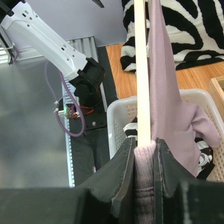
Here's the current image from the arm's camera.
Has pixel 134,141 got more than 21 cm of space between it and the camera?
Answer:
no
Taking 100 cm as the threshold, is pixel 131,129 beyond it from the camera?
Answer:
no
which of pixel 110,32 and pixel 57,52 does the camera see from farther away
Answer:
Pixel 110,32 is the farther one.
